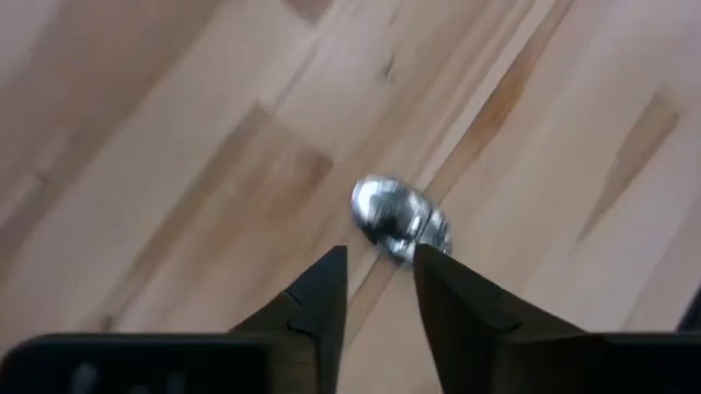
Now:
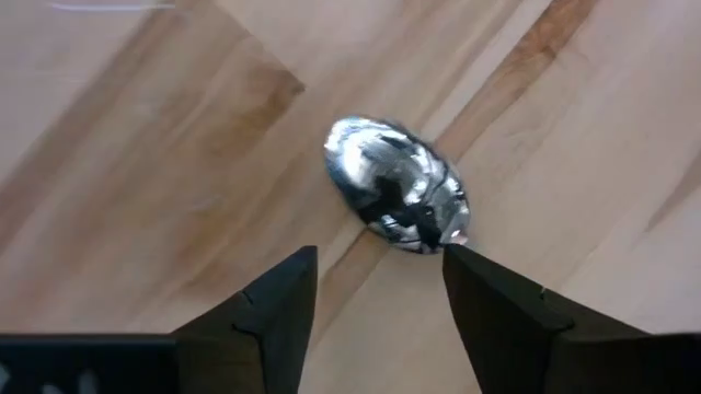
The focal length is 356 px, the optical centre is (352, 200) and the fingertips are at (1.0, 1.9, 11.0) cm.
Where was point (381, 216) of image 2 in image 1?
[390, 245]
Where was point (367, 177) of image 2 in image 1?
[382, 219]
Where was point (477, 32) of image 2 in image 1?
[447, 112]
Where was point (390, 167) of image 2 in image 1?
[397, 212]
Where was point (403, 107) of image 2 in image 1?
[402, 169]
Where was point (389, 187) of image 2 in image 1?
[395, 224]
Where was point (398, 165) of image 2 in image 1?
[402, 210]
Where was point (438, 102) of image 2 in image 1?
[425, 163]
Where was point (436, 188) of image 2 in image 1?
[426, 224]
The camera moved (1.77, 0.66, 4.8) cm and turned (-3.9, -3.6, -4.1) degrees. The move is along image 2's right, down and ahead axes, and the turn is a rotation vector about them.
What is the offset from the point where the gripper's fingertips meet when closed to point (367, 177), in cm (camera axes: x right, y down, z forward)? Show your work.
In image 1: (382, 219)
Lens distortion: small
With the camera's turn undone = (382, 219) rotated by (3.9, 3.6, 4.1) degrees = (404, 198)
Shift in x = 404 - 367 = 37 px
Pixels from centre = 404 - 352 = 52 px
Depth = (focal length · move right - pixels from centre · move ahead) / shift = (356 · 1.77 - 52 · 4.8) / 37 = (630.12 - 249.6) / 37 = 380.52 / 37 = 10.3 cm
Right of the camera = (x - centre x) · depth / focal length = (367 - 352) · 10.3 / 356 = 0.4 cm
Down from the camera = (y - centre y) · depth / focal length = (177 - 200) · 10.3 / 356 = -0.7 cm
From the fingertips = (right, down, depth) - fingertips = (0.4, -0.7, 10.3) - (1.0, 1.9, 11.0) = (-0.6, -2.6, -0.7) cm
Between the fingers? no
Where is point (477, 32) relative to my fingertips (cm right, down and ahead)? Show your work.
In image 1: (447, 112)
Lens distortion: small
With the camera's turn undone = (447, 112) rotated by (3.9, 3.6, 4.1) degrees = (481, 92)
Shift in y = 92 - 32 = 60 px
Pixels from centre = 92 - 200 = -108 px
Depth = (focal length · move down - pixels from centre · move ahead) / shift = (356 · 0.66 - (-108) · 4.8) / 60 = (234.96 - (-518.4)) / 60 = 753.36 / 60 = 12.6 cm
Right of the camera = (x - centre x) · depth / focal length = (477 - 352) · 12.6 / 356 = 4.4 cm
Down from the camera = (y - centre y) · depth / focal length = (32 - 200) · 12.6 / 356 = -5.9 cm
From the fingertips = (right, down, depth) - fingertips = (4.4, -5.9, 12.6) - (1.0, 1.9, 11.0) = (3.4, -7.8, 1.6) cm
Between the fingers? no
